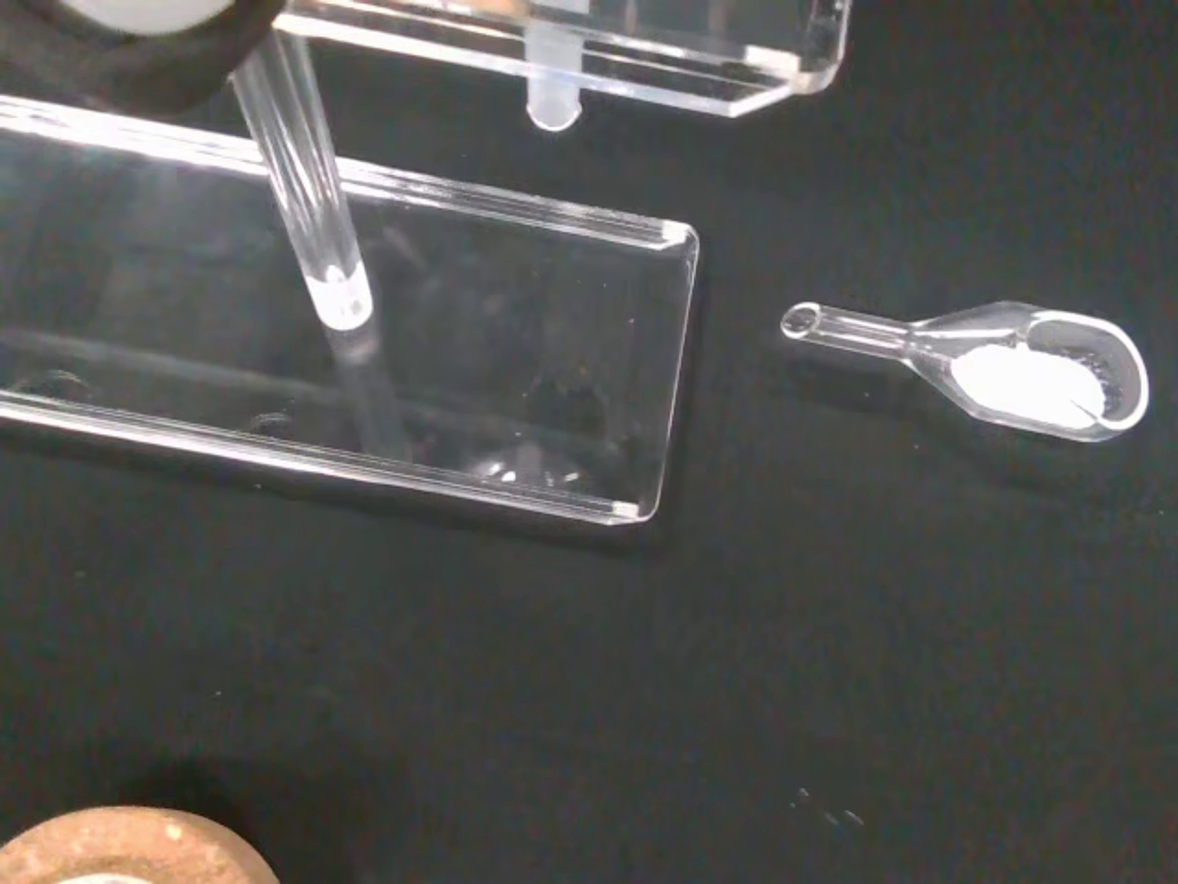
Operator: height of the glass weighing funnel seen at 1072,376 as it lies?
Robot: 2.2 centimeters.
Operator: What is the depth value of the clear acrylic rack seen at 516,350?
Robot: 32.9 centimeters.
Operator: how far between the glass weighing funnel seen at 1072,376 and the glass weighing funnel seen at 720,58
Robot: 22.5 centimeters.
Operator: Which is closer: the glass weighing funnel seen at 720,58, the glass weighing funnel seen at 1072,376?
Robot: The glass weighing funnel seen at 720,58.
